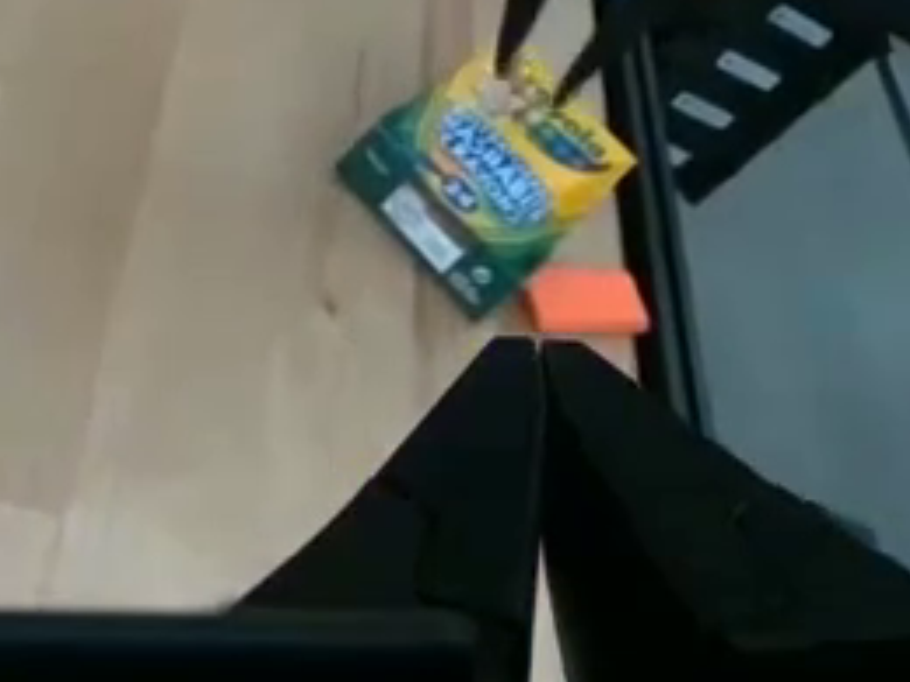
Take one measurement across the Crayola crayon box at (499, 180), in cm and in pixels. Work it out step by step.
Actual size ≈ 6.7 cm
Edge pixels: (420, 97), (555, 239)
Apparent size = √((555 - 420)² + (239 - 97)²) = 196 px
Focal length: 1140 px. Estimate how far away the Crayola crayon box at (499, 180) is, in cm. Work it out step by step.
Distance from the camera = focal length × actual size / apparent size = 1140 × 6.7 / 196 = 39.0 cm
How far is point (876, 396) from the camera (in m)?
2.006
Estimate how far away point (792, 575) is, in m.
0.062
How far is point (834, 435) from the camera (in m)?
1.873
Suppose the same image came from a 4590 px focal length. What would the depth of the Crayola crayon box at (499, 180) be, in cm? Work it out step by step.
Distance from the camera = focal length × actual size / apparent size = 4590 × 6.7 / 196 = 156.9 cm
